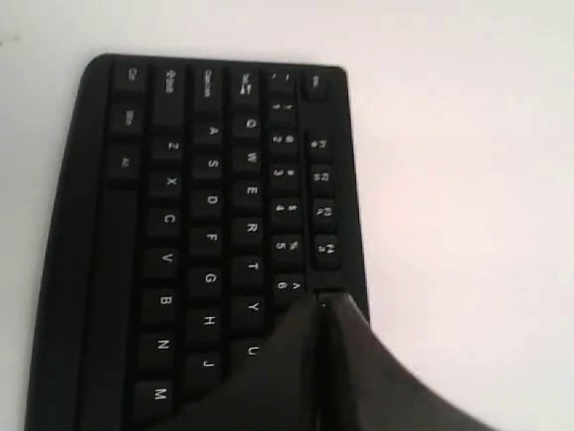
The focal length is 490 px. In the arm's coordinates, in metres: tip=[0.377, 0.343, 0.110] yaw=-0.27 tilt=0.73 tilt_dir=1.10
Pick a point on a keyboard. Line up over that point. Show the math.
Keyboard: at (208, 205)
Going straight down, the gripper lands at: (269, 376)
Offset right in the image ≈ -0.034 m
Offset up in the image ≈ 0.076 m
Image right, in the arm's axes = (cos(yaw), sin(yaw)) = (cos(-0.27), sin(-0.27)) = (0.964, -0.267)
Image up, in the arm's axes = (-sin(yaw), cos(yaw)) = (0.267, 0.964)
Move = offset right × image right + offset up × image up = -0.034 × (0.964, -0.267) + 0.076 × (0.267, 0.964) = (-0.012, 0.082) m
Target = tip + move = (0.377, 0.343) + (-0.012, 0.082) = (0.365, 0.425) m
Length of the move = √((-0.012)² + 0.082²) = 0.083 m
Lined up to begin with (within 0.02 m)? 0.083 ≥ 0.02, so no
